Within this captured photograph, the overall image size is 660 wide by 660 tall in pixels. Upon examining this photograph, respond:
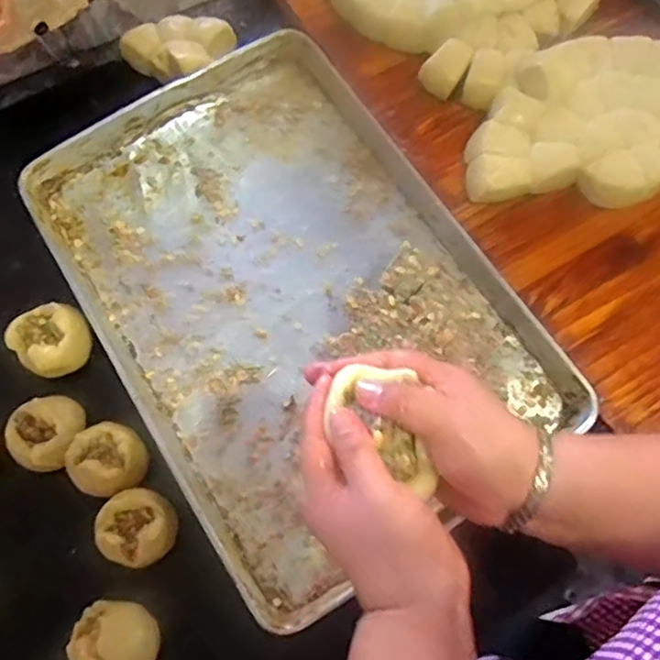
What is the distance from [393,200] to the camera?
2.542 ft

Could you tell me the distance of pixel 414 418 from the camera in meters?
0.363

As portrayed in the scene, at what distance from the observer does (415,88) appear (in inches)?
30.71

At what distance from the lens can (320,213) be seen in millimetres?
776

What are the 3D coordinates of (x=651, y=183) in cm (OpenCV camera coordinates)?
(35.5, -16.1, 69.4)

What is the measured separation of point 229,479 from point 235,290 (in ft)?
0.719

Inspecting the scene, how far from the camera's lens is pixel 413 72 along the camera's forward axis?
0.781m

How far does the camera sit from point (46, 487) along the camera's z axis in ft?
2.344

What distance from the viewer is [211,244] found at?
0.760m

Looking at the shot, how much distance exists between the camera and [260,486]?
66.7 cm

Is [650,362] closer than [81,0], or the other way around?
[650,362]

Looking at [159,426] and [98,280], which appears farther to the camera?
[98,280]

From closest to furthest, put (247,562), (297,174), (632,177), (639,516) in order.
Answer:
(639,516)
(247,562)
(632,177)
(297,174)

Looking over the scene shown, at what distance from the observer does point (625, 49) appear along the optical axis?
0.760m

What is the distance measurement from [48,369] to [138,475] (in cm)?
15.7

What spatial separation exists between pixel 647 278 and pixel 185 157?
0.566 m

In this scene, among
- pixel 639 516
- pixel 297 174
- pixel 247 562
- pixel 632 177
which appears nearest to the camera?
pixel 639 516

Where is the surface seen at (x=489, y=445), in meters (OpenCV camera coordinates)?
(0.092, 0.067, 0.361)

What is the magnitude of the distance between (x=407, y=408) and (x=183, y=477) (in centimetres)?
34.6

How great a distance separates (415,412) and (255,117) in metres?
0.576

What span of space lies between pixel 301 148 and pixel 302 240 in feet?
0.422

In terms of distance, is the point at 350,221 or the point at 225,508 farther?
the point at 350,221

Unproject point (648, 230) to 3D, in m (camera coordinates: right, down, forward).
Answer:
(0.366, -0.114, 0.721)
